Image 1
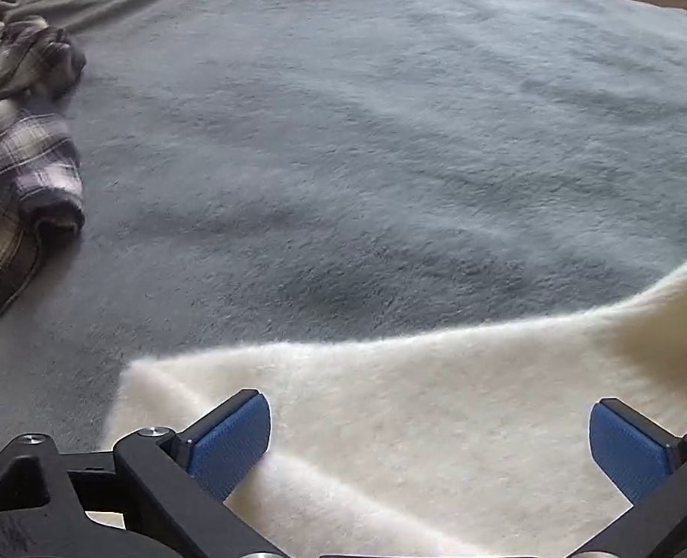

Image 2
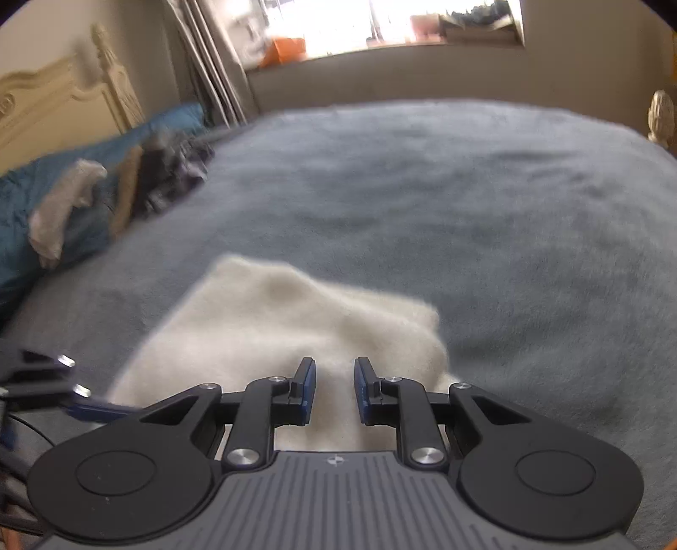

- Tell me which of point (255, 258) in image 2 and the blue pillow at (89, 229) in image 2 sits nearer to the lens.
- Point (255, 258) in image 2 is nearer the lens.
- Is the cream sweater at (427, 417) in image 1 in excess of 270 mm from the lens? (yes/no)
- no
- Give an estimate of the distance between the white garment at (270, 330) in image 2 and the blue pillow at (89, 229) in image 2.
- Close to 613 mm.
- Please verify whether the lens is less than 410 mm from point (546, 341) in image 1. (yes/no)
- yes
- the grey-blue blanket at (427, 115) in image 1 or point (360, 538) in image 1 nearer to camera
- Pretty sure it's point (360, 538) in image 1.
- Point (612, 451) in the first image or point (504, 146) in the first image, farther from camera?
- Point (504, 146) in the first image is more distant.
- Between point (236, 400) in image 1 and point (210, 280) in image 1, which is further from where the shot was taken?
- I think point (210, 280) in image 1.
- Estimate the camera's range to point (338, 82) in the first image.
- Close to 343 mm.
